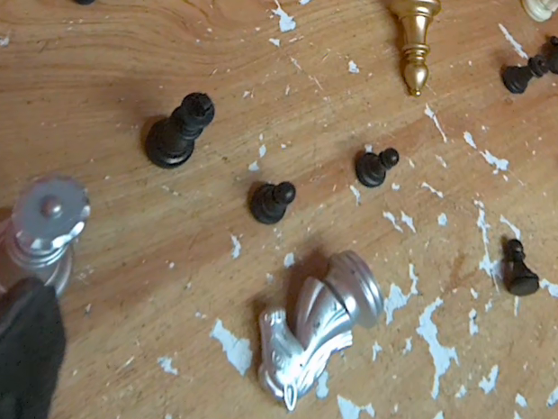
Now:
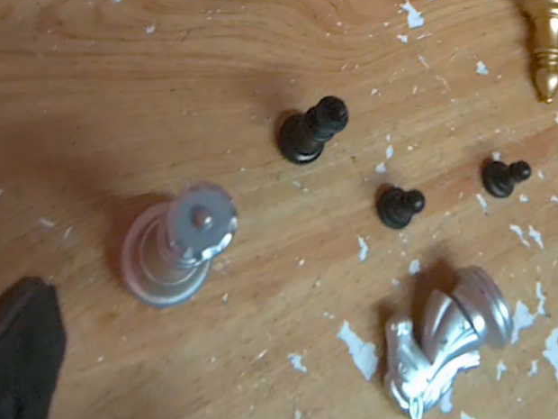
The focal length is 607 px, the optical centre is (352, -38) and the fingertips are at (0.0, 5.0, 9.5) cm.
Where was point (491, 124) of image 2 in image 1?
[364, 119]
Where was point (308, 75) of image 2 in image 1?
[177, 80]
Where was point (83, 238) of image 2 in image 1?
out of view
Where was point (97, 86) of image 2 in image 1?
out of view
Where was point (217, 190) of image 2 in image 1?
[68, 181]
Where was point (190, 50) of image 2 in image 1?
[49, 61]
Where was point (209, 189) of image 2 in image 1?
[59, 180]
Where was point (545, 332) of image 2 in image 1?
[418, 310]
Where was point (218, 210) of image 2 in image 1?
[69, 198]
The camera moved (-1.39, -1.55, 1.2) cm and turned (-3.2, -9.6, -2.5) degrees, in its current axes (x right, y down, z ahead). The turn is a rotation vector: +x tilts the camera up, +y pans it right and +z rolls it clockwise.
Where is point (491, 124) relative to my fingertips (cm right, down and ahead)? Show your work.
In image 1: (364, 119)
Lens distortion: small
Corrected for the turn = (364, 119) rotated by (3.2, 9.6, 2.5) degrees = (460, 88)
Parallax in y = 88 - 124 = -36 px
Pixels from centre = 88 - (-38) = 126 px
Depth = (focal length * move down - pixels from centre * move ahead) / parallax = (607 * (-1.55) - 126 * 1.2) / (-36) = (-940.85 - 151.2) / (-36) = -1092.05 / (-36) = 30.3 cm
Right of the camera: about 7.0 cm
Down from the camera: about 7.6 cm
From the fingertips = (right, down, depth) - fingertips = (7.0, 7.6, 30.3) - (0.0, 5.0, 9.5) = (7.0, 2.6, 20.8) cm
If I closed now, would that point be between the fingertips? no
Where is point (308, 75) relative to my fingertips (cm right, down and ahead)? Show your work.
In image 1: (177, 80)
Lens distortion: small
Corrected for the turn = (177, 80) rotated by (3.2, 9.6, 2.5) degrees = (280, 37)
Parallax in y = 37 - 75 = -38 px
Pixels from centre = 37 - (-38) = 75 px
Depth = (focal length * move down - pixels from centre * move ahead) / parallax = (607 * (-1.55) - 75 * 1.2) / (-38) = (-940.85 - 90) / (-38) = -1030.85 / (-38) = 27.1 cm
Right of the camera: about -2.0 cm
Down from the camera: about 4.7 cm
From the fingertips = (right, down, depth) - fingertips = (-2.0, 4.7, 27.1) - (0.0, 5.0, 9.5) = (-2.0, -0.3, 17.6) cm
If I closed now, would that point be between the fingertips? no
